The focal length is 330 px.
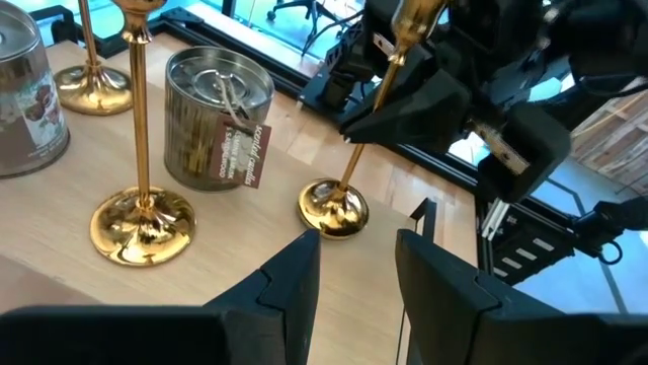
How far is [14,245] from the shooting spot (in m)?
0.205

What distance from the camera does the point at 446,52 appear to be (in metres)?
0.238

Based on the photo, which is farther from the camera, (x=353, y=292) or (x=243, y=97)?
(x=353, y=292)

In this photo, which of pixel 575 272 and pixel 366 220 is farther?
pixel 575 272

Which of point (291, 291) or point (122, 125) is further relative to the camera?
point (122, 125)

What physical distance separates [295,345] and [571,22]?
0.248 meters

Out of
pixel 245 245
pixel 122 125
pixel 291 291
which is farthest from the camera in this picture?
pixel 122 125

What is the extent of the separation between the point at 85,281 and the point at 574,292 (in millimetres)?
2517

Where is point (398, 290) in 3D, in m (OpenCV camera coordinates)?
(0.064, 0.093, 0.291)

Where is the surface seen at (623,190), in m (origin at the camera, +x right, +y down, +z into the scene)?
(2.892, 0.041, 3.163)

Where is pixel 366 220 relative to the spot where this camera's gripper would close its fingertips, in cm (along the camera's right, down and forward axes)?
(2.8, 1.4, 20.8)

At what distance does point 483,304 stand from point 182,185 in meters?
0.267

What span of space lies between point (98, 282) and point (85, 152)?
0.380ft

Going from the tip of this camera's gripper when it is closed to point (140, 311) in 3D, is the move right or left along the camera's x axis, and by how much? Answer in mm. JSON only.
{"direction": "left", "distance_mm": 30}

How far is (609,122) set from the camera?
2894 mm

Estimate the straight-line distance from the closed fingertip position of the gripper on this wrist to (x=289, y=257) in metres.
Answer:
0.034

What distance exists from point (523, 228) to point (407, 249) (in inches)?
29.09

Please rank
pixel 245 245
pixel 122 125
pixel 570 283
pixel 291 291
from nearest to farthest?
pixel 291 291 → pixel 245 245 → pixel 122 125 → pixel 570 283

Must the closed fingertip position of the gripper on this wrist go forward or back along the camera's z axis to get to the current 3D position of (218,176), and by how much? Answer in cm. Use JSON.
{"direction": "forward", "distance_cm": 13.5}

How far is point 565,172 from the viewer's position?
296.6cm

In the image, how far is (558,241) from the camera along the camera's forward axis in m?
0.702

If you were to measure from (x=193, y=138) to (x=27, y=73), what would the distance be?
0.103m

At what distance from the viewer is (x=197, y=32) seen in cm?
66.7

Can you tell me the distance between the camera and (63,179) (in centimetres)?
24.3

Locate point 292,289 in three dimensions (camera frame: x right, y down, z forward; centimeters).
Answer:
(-0.7, 2.1, 6.5)

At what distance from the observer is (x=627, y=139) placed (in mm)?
2910

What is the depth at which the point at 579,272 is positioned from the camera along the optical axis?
7.047 feet
